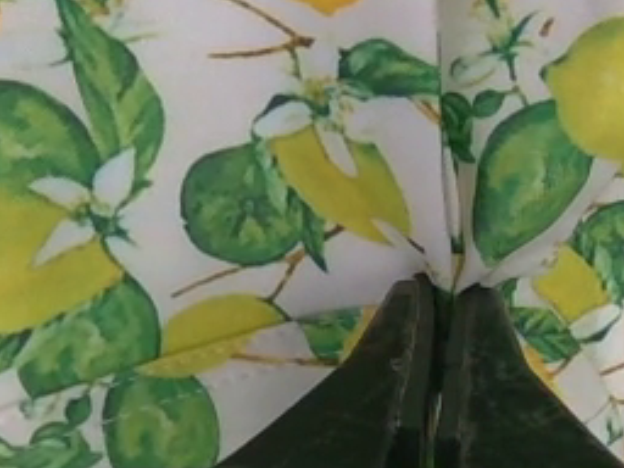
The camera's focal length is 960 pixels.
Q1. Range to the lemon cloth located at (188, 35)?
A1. roughly 14.8 cm

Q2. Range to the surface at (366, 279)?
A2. roughly 15.9 cm

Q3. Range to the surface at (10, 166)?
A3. roughly 15.8 cm

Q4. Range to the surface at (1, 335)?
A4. roughly 17.0 cm

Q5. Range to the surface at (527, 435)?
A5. roughly 8.5 cm

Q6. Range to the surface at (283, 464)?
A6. roughly 8.2 cm

